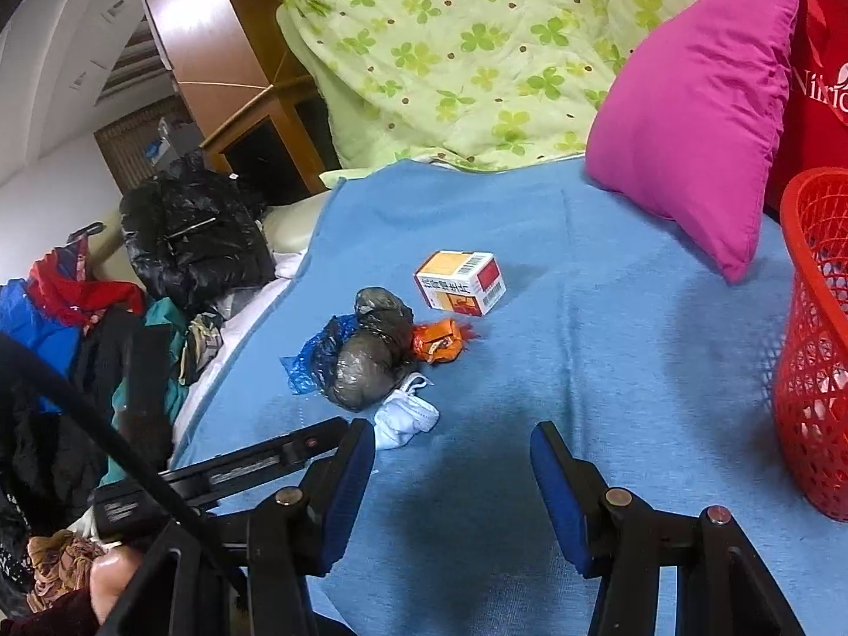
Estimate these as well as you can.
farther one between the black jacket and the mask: the black jacket
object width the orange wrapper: 3.8 cm
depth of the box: 34.4 cm
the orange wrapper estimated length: 6.0 cm
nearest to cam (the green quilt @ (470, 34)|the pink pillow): the pink pillow
